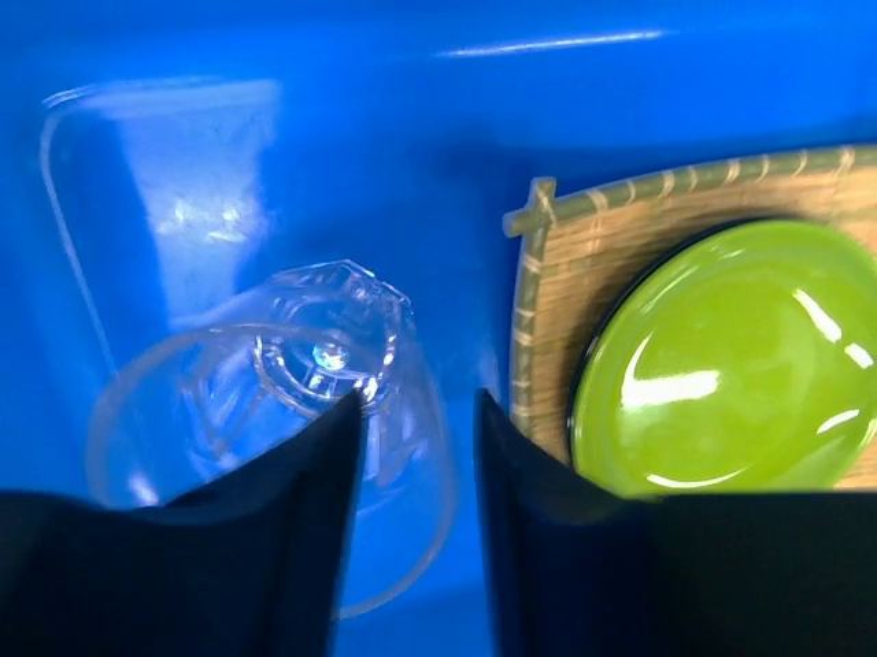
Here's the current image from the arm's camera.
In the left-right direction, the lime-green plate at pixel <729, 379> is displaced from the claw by 0.13m to the right.
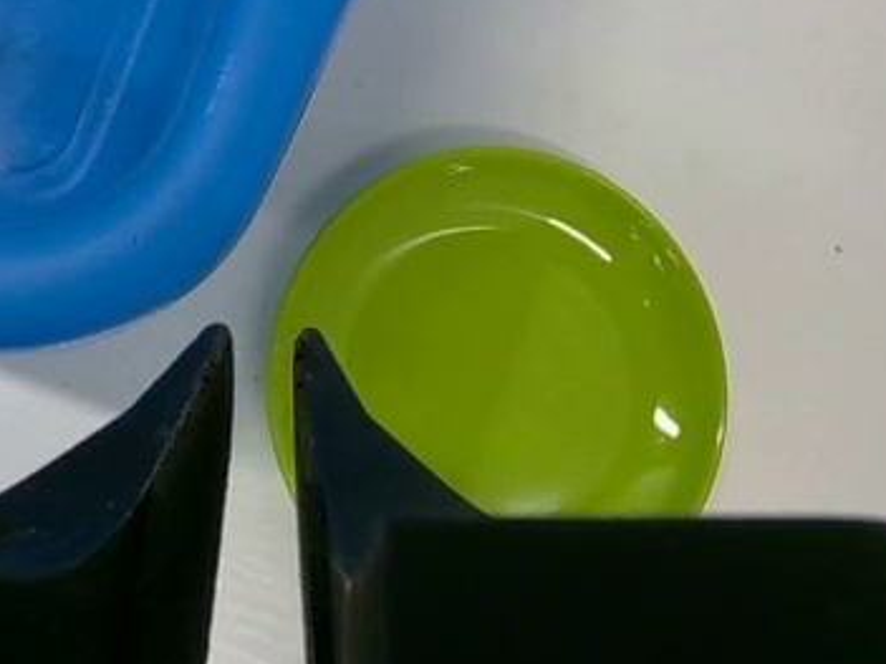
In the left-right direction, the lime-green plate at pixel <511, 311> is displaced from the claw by 0.07m to the right.
